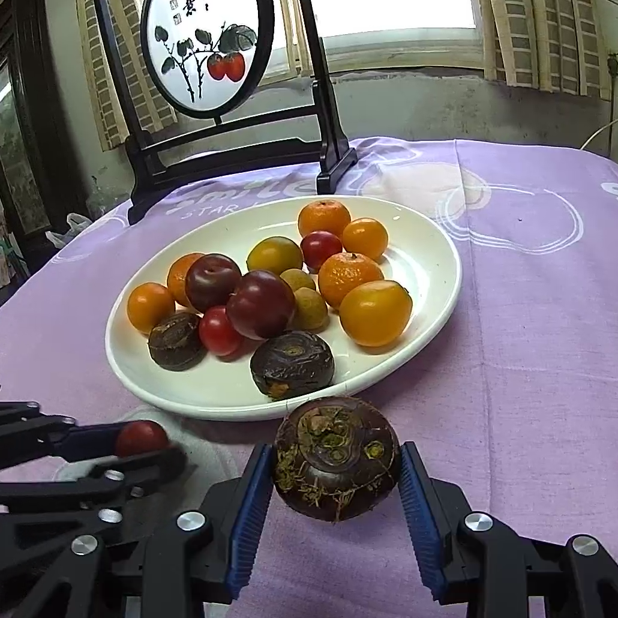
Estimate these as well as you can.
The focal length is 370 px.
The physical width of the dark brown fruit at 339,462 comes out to 3.8 centimeters.
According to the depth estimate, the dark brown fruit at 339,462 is 10.7 centimeters from the camera.
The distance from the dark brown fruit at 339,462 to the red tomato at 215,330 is 13.9 centimeters.
